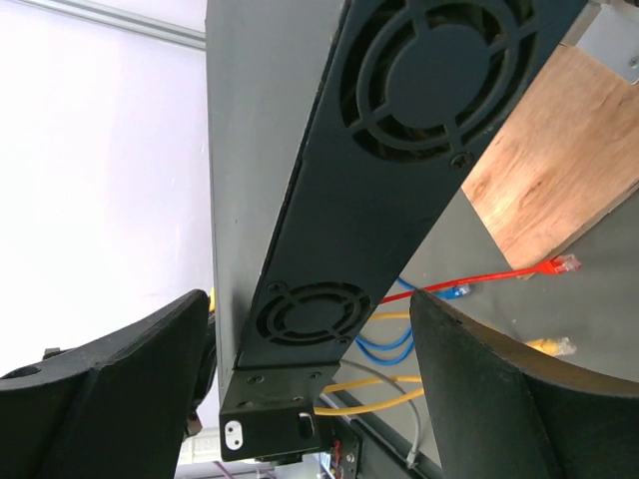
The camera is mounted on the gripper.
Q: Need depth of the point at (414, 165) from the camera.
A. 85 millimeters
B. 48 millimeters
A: A
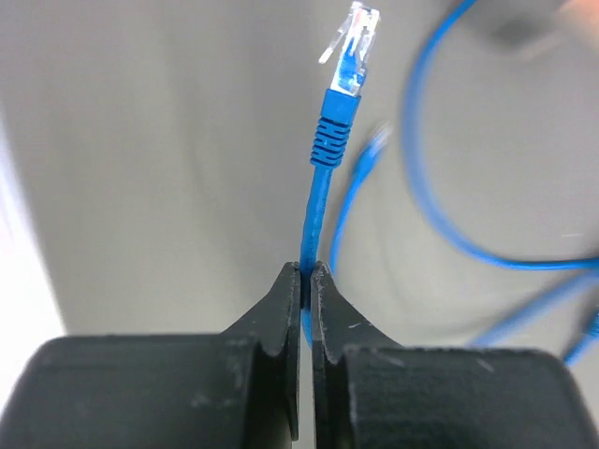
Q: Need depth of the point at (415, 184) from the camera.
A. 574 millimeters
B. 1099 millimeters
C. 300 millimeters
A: C
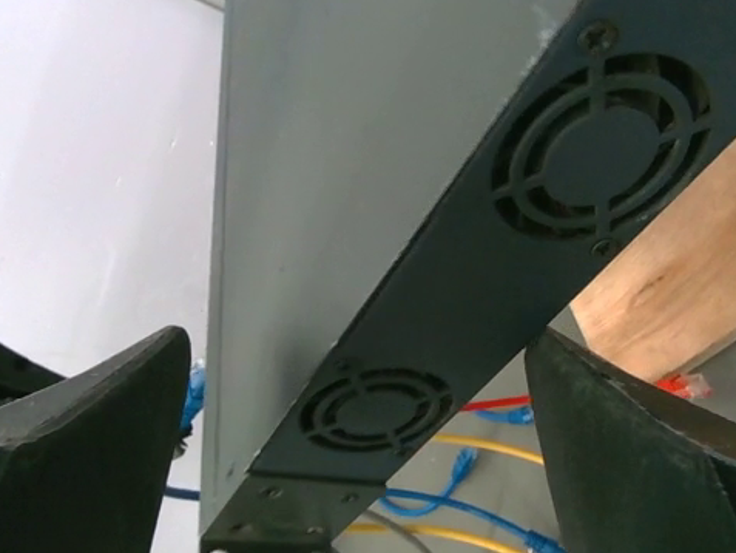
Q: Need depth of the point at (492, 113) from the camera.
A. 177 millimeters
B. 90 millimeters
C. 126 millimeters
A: B
